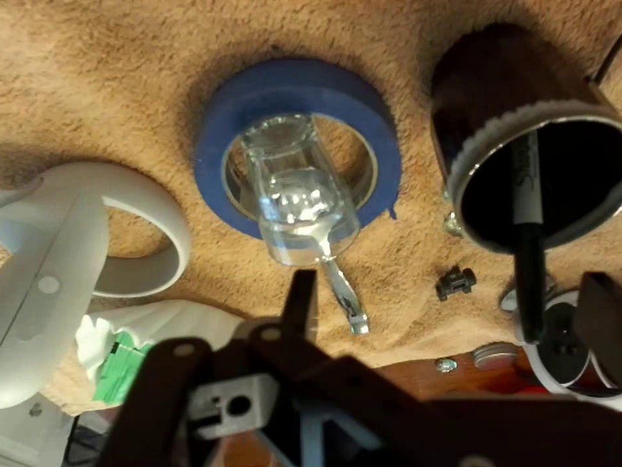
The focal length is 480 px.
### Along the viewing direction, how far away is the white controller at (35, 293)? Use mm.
234

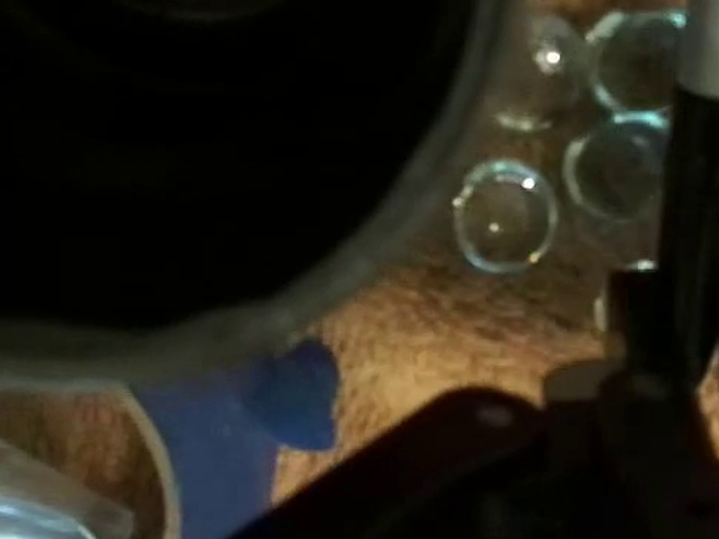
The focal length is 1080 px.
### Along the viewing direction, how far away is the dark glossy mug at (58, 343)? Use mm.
94

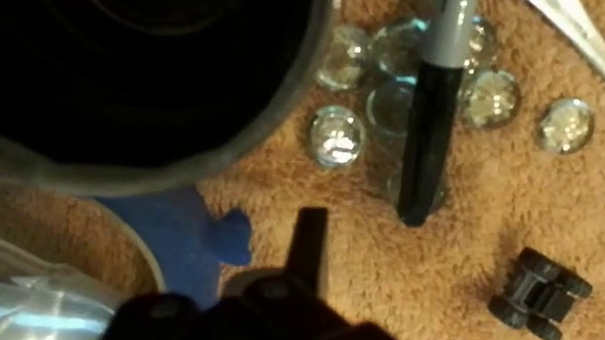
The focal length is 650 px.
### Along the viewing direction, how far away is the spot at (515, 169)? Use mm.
202

